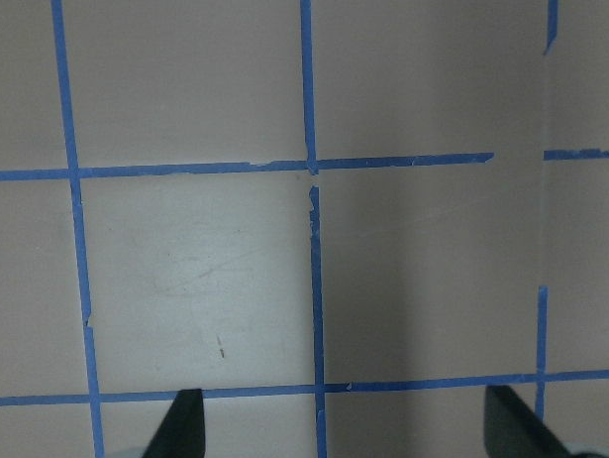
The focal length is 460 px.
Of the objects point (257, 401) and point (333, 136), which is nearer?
point (333, 136)

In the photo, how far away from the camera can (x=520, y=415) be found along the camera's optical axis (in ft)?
0.40

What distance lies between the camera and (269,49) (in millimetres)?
450

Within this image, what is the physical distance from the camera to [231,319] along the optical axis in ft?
1.58

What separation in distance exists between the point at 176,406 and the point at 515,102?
448mm

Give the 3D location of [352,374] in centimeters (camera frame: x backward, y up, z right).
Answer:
(-49.2, -15.6, 5.1)

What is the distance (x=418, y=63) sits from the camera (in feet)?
1.49

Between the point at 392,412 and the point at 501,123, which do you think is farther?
the point at 392,412

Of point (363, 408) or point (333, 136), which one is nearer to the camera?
point (333, 136)

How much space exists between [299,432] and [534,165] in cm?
37.5

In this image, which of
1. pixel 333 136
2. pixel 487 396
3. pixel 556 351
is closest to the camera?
pixel 487 396

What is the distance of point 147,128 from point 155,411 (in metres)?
0.30

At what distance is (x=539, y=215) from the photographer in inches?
18.67

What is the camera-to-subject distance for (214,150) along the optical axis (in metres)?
0.46

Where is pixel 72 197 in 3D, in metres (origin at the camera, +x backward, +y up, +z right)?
(-0.463, 0.031, -0.233)

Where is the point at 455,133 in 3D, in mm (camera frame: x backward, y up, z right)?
(-462, 96, 151)

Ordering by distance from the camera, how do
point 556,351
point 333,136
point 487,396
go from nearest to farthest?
1. point 487,396
2. point 333,136
3. point 556,351

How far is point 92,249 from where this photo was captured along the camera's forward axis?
1.543 ft

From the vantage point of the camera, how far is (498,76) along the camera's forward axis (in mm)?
456

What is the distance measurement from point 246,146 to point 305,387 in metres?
0.26

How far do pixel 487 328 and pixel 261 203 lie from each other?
27.3cm

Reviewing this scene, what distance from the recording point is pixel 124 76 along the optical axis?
450 millimetres

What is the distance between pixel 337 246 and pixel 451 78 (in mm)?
202
